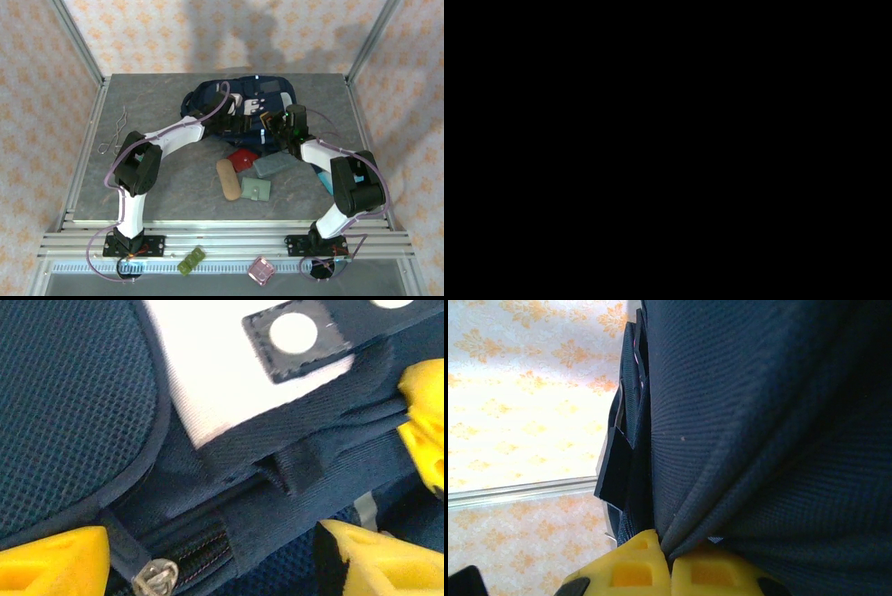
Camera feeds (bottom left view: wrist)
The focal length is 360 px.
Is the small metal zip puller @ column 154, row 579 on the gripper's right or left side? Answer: left
